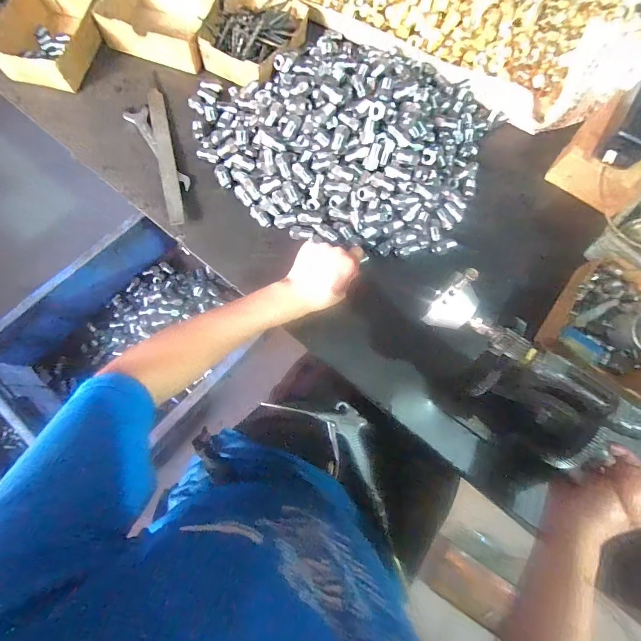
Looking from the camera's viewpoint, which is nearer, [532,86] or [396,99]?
[396,99]

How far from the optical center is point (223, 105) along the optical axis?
525 millimetres

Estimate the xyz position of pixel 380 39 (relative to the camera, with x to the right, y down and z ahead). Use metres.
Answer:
(0.105, -0.499, 0.585)

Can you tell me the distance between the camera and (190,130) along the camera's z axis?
0.520m

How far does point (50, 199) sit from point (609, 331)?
1.556 meters

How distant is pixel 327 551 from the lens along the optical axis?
1.016 ft

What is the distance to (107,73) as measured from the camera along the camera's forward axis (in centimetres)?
53.5

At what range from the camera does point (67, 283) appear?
55.1 centimetres

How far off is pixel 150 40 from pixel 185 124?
0.495ft

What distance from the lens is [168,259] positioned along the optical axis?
0.695m

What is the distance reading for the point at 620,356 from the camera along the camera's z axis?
1.595 feet

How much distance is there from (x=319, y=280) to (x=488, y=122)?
413mm

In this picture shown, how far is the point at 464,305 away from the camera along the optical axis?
0.303 meters

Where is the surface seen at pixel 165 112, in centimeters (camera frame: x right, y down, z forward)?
(-25.4, -34.0, 52.3)

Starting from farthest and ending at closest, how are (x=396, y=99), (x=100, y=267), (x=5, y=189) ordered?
(x=5, y=189), (x=100, y=267), (x=396, y=99)

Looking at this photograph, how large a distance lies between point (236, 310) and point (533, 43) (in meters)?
0.687

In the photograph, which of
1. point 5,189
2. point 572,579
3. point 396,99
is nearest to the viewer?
point 572,579

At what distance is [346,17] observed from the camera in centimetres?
58.8

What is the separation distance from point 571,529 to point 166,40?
33.37 inches

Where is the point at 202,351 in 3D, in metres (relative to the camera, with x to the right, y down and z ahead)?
(-0.131, 0.033, 0.369)

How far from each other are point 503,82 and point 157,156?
586 mm

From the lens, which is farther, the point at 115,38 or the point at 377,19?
the point at 377,19
